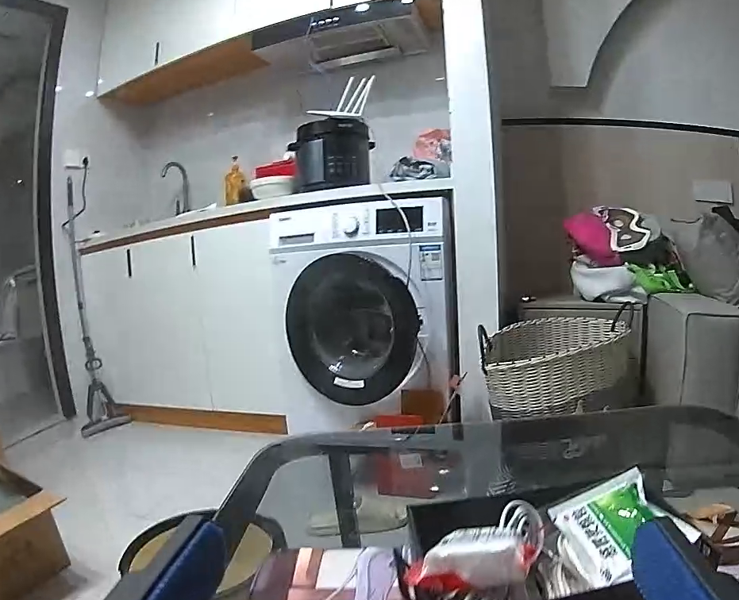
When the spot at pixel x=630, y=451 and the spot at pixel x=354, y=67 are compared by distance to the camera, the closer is the spot at pixel x=630, y=451.
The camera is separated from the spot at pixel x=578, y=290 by 5.1 feet.
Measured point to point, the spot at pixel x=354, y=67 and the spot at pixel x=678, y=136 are 4.7 feet apart.
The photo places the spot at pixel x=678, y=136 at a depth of 5.3 feet.
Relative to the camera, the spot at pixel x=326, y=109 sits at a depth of 6.1 feet.
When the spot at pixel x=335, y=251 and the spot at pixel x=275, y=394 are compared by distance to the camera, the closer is the spot at pixel x=335, y=251.
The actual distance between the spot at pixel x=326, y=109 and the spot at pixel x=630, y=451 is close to 5.6 feet.
